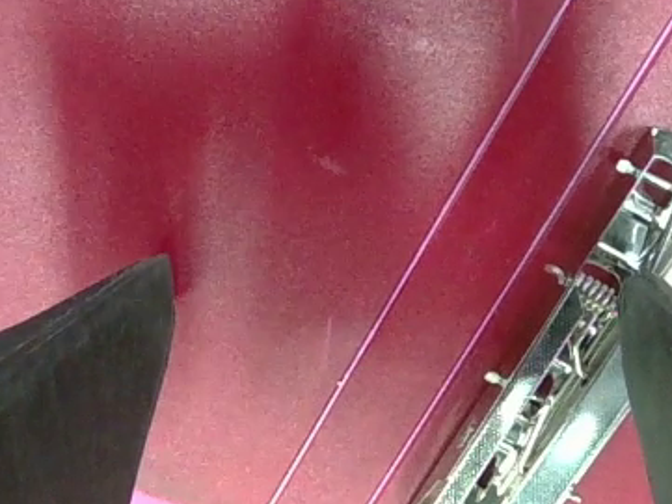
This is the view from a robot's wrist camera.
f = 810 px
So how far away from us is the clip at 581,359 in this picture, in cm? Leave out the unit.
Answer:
15.8
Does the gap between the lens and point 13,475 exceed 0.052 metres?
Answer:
yep
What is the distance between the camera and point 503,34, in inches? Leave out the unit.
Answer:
5.5
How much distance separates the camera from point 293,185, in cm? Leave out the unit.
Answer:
15.4
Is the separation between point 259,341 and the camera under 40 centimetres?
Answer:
yep
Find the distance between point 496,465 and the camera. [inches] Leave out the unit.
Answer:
6.6
